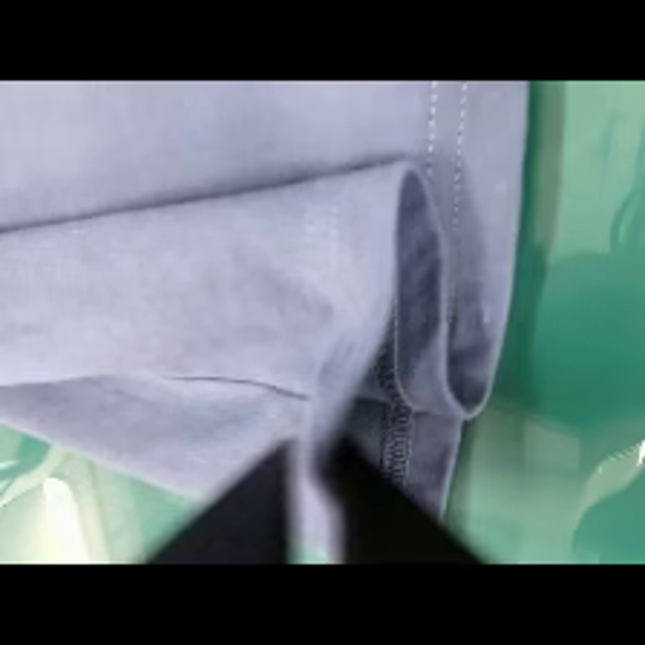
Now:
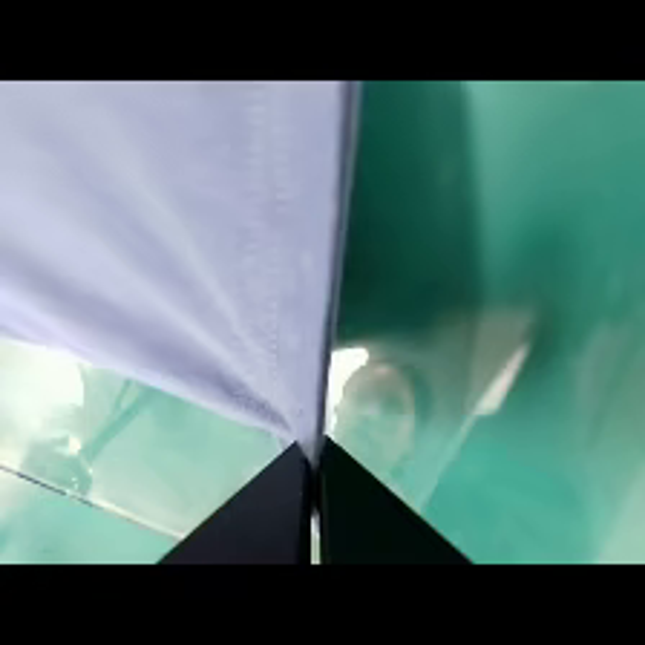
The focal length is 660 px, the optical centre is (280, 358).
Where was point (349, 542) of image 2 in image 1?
on the gripper
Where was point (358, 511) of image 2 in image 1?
on the gripper
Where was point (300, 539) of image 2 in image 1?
on the gripper
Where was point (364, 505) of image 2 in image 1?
on the gripper
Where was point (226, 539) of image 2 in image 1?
on the gripper
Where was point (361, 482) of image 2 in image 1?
on the gripper
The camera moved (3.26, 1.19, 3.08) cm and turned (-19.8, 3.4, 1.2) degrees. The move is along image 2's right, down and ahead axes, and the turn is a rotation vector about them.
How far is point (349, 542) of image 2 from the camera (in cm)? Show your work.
Match in image 1: it moves with the camera, so can't triangulate
Depth by eye ≈ 11.7 cm
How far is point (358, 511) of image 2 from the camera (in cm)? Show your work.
Match in image 1: it moves with the camera, so can't triangulate
Depth by eye ≈ 12.3 cm
